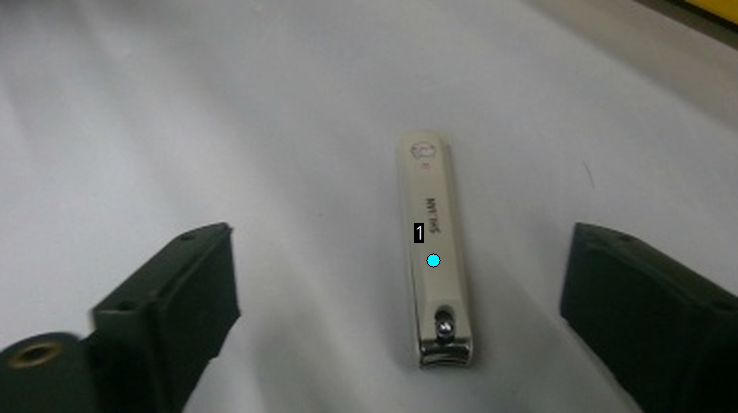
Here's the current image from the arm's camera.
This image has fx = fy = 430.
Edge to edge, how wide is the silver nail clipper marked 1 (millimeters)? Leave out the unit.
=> 15
